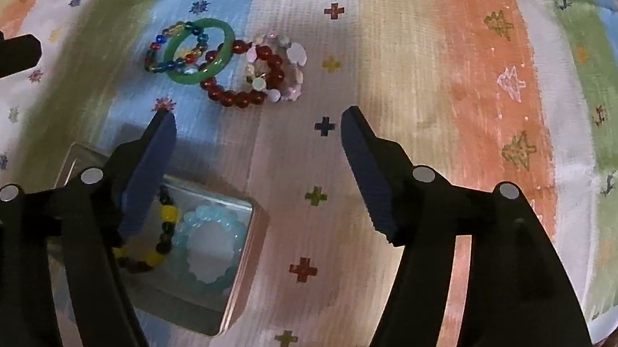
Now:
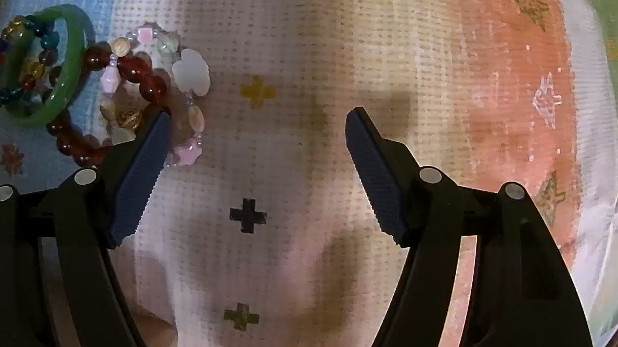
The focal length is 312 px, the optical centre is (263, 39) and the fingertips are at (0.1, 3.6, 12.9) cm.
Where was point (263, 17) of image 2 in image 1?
[333, 29]
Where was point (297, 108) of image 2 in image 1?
[351, 72]
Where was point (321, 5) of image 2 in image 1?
[364, 22]
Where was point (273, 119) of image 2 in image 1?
[339, 78]
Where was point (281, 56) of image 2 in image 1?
[343, 46]
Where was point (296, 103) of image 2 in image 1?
[351, 69]
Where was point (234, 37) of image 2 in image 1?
[319, 38]
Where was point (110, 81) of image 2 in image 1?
[250, 57]
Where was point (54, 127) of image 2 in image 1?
[206, 84]
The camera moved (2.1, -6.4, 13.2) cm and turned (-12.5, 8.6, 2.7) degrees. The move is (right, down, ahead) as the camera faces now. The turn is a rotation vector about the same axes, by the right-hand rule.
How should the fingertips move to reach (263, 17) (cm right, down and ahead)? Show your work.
Same point in image 1: (333, 29)
Lens distortion: small
With the camera's turn undone = (333, 29) rotated by (12.5, -8.6, -2.7) degrees = (284, -42)
Disparity in y = -42 − 17 = -59 px
Pixels from centre = -42 − 39 = -81 px
Depth = (focal length × move down − pixels from centre × move ahead) / disparity = (312 × (-6.4) − (-81) × 13.2) / (-59) = (-1996.8 − (-1069.2)) / (-59) = -927.6 / (-59) = 15.7 cm
Right of the camera = (x − centre x) × depth / focal length = (263 − 263) × 15.7 / 312 = 0.0 cm
Down from the camera = (y − centre y) × depth / focal length = (17 − 39) × 15.7 / 312 = -1.1 cm
Offset = (right, down, depth) − fingertips = (0.0, -1.1, 15.7) − (0.1, 3.6, 12.9) = (-0.1, -4.7, 2.8) cm
Between the fingers? no
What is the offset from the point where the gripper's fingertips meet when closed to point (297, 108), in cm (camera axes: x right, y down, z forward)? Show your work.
Same point in image 1: (351, 72)
Lens distortion: small
With the camera's turn undone = (351, 72) rotated by (12.5, -8.6, -2.7) degrees = (302, 1)
Disparity in y = 1 − 108 = -107 px
Pixels from centre = 1 − 39 = -38 px
Depth = (focal length × move down − pixels from centre × move ahead) / disparity = (312 × (-6.4) − (-38) × 13.2) / (-107) = (-1996.8 − (-501.6)) / (-107) = -1495.2 / (-107) = 14.0 cm
Right of the camera = (x − centre x) × depth / focal length = (297 − 263) × 14.0 / 312 = 1.5 cm
Down from the camera = (y − centre y) × depth / focal length = (108 − 39) × 14.0 / 312 = 3.1 cm
Offset = (right, down, depth) − fingertips = (1.5, 3.1, 14.0) − (0.1, 3.6, 12.9) = (1.4, -0.5, 1.1) cm
Between the fingers? maybe
